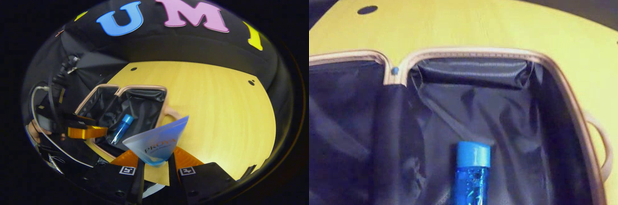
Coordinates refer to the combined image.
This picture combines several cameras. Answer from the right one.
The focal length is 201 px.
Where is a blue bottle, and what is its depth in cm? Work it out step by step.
Pixel: (471, 192)
Opposite edges: (452, 194), (487, 196)
Size in pixels = √((487 − 452)² + (196 − 194)²) = 35 px
Real size ≈ 3.9 cm
Distance from the camera = focal length × real size ÷ size in pixels = 201 × 3.9 ÷ 35 = 22.4 cm
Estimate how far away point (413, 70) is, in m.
0.25
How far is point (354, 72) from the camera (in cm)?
23.8
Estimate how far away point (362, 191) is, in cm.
18.9
